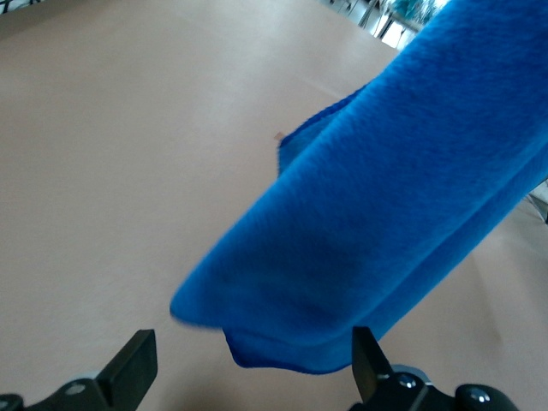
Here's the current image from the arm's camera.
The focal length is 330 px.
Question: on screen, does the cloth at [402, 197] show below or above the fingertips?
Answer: Above.

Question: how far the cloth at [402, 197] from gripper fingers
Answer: 0.098 metres.

